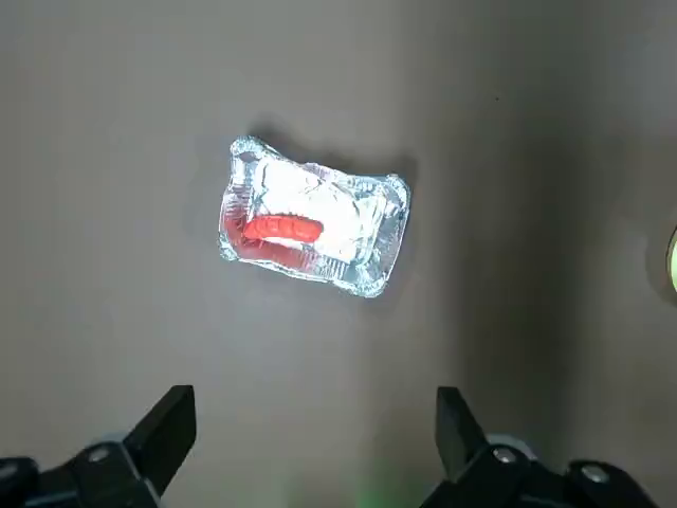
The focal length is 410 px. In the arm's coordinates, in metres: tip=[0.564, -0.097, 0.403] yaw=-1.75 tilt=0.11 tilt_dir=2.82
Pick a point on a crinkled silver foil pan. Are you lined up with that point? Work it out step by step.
Crinkled silver foil pan: pixel (360, 217)
Where the gripper would land: (343, 230)
Gap right in the image ≈ 0.021 m
Gap up in the image ≈ 0.017 m
Image right, in the arm's axes = (cos(yaw), sin(yaw)) = (cos(-1.75), sin(-1.75)) = (-0.178, -0.984)
Image up, in the arm's axes = (-sin(yaw), cos(yaw)) = (0.984, -0.178)
Move = gap right × image right + gap up × image up = 0.021 × (-0.178, -0.984) + 0.017 × (0.984, -0.178) = (0.013, -0.024) m
Goal = tip + move = (0.564, -0.097) + (0.013, -0.024) = (0.577, -0.121) m
Distance to move = √(0.013² + (-0.024)²) = 0.027 m
Lined up (within 0.02 m)? 0.027 ≥ 0.02, so no
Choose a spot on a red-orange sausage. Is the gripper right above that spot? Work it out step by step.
Red-orange sausage: pixel (273, 229)
Where the gripper would land: (343, 230)
Gap right in the image ≈ -0.091 m
Gap up in the image ≈ 0.002 m
Image right, in the arm's axes = (cos(yaw), sin(yaw)) = (cos(-1.75), sin(-1.75)) = (-0.178, -0.984)
Image up, in the arm's axes = (-sin(yaw), cos(yaw)) = (0.984, -0.178)
Move = gap right × image right + gap up × image up = -0.091 × (-0.178, -0.984) + 0.002 × (0.984, -0.178) = (0.018, 0.089) m
Goal = tip + move = (0.564, -0.097) + (0.018, 0.089) = (0.582, -0.008) m
Distance to move = √(0.018² + 0.089²) = 0.091 m
Lined up (within 0.02 m)? 0.091 ≥ 0.02, so no
